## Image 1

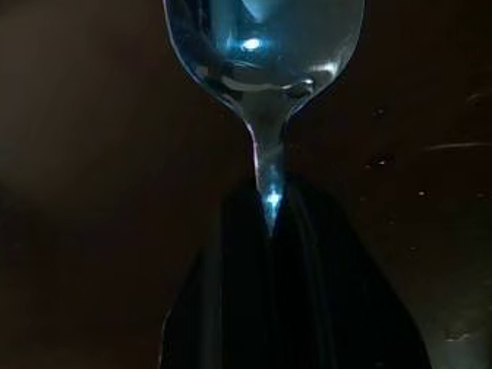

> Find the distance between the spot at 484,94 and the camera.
around 196 millimeters
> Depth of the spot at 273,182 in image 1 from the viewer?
around 104 millimeters
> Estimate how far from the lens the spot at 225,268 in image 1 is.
around 82 millimeters
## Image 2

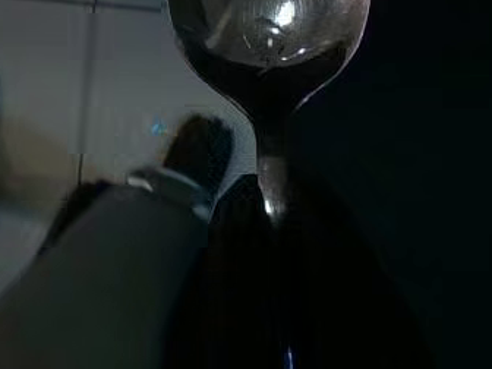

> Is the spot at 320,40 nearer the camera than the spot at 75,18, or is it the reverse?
the spot at 320,40
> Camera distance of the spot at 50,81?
around 651 millimeters
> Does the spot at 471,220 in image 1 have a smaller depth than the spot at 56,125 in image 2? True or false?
true
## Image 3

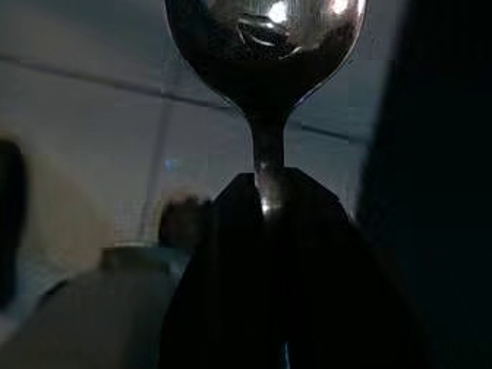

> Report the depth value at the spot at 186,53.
around 115 millimeters
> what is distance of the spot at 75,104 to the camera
around 626 millimeters
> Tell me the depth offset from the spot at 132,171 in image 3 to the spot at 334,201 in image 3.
around -545 millimeters
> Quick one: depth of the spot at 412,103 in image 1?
around 211 millimeters
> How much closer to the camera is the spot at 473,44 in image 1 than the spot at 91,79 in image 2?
440 millimeters
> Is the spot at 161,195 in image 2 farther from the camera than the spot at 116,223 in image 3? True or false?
false
